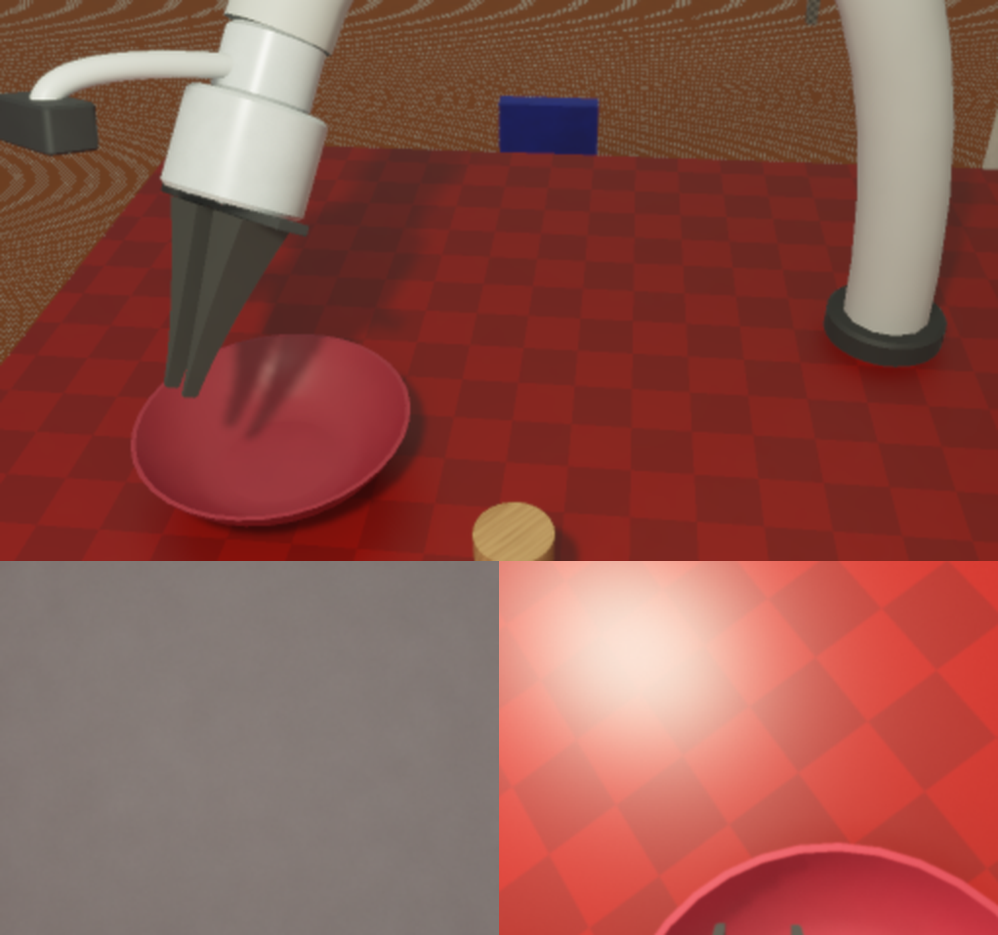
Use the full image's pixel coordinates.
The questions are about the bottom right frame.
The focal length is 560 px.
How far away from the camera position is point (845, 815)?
0.270 m

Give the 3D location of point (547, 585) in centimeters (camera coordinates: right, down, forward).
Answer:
(-11.7, -9.5, 32.0)

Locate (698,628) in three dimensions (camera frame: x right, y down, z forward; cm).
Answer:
(-2.7, -6.5, 29.9)

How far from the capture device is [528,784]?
30.1 cm

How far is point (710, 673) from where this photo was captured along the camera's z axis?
11.55 inches

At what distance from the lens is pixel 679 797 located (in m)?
0.285

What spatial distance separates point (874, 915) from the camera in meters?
0.248

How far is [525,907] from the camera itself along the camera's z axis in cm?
29.0

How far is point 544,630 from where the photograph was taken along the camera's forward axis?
315 millimetres

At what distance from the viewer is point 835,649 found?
28.4 cm

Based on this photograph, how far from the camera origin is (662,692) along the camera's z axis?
29.6 cm
